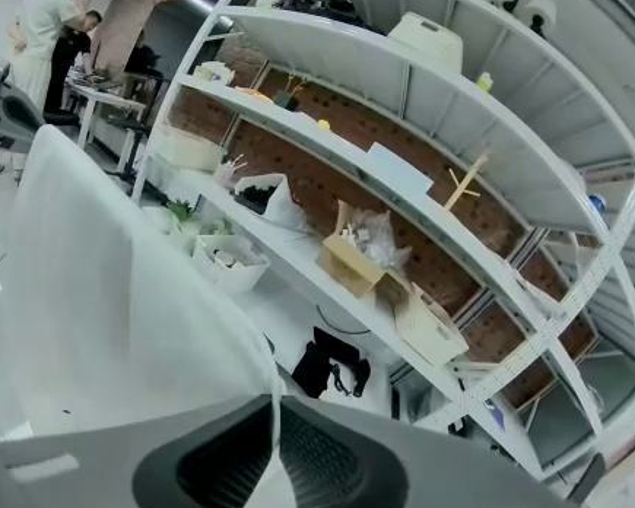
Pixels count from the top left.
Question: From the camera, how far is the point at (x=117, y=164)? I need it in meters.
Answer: The point at (x=117, y=164) sits 1.816 meters from the camera.

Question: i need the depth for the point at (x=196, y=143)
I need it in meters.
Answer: The camera is separated from the point at (x=196, y=143) by 0.914 meters.

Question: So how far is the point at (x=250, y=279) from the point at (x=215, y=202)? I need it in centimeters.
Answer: Going straight from the point at (x=250, y=279) to the point at (x=215, y=202) covers 41.8 centimeters.

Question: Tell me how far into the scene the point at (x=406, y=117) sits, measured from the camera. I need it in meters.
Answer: The range from the camera to the point at (x=406, y=117) is 1.118 meters.

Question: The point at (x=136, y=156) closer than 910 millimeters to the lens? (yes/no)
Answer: no

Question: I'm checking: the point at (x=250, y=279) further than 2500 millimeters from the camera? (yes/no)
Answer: no

